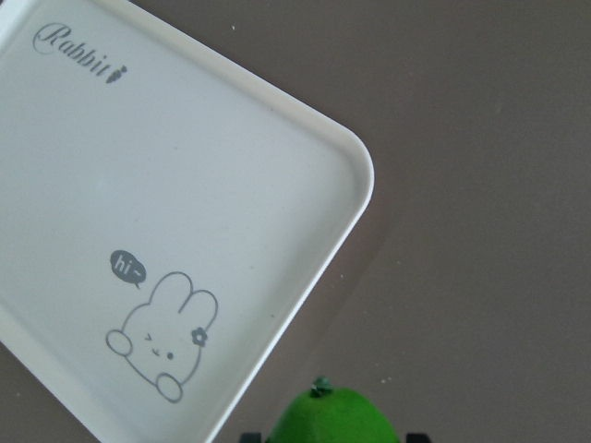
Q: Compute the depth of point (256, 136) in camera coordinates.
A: Approximately 0.26 metres.
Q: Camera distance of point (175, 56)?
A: Approximately 0.29 metres.
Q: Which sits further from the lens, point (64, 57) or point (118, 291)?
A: Point (64, 57).
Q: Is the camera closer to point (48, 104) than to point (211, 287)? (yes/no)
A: No.
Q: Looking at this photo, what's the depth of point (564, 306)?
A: Approximately 0.21 metres.
